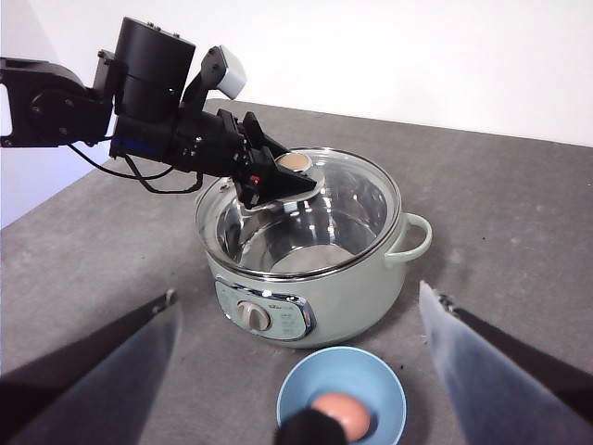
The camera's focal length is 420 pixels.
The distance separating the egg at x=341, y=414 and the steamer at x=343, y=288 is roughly 0.117 metres.
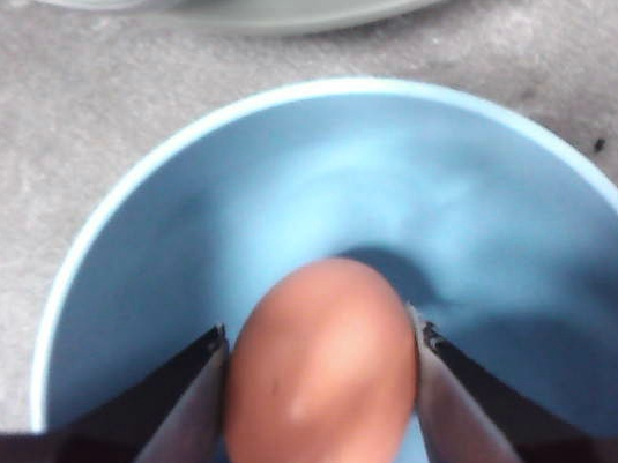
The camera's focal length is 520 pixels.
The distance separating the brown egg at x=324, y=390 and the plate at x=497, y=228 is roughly 0.056 metres.
